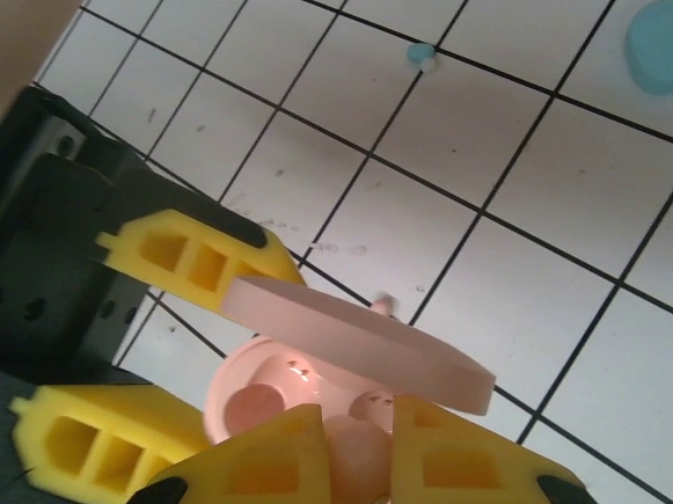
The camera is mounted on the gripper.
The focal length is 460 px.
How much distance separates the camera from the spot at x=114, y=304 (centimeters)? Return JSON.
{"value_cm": 14.7}
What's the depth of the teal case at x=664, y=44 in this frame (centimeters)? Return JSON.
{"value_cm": 28.6}
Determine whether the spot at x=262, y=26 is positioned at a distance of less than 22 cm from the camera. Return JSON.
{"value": false}
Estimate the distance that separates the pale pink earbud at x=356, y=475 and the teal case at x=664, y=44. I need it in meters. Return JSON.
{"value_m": 0.340}
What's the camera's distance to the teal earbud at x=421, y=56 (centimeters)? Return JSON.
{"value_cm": 35.7}
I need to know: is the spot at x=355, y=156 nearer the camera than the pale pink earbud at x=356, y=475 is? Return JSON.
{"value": false}
